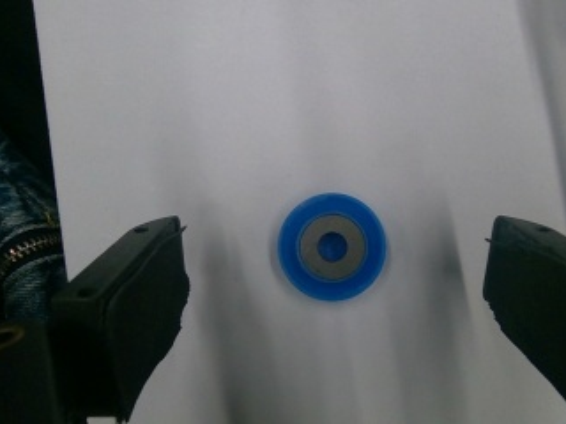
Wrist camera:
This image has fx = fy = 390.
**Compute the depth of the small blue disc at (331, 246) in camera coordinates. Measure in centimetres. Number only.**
10.4

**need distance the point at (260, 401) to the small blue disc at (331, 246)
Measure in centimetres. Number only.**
5.0

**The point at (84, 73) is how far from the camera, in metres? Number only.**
0.117

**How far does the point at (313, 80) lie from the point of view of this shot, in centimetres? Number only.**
11.3

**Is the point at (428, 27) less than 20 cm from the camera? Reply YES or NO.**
YES.

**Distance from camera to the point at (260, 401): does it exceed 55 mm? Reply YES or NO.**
YES.

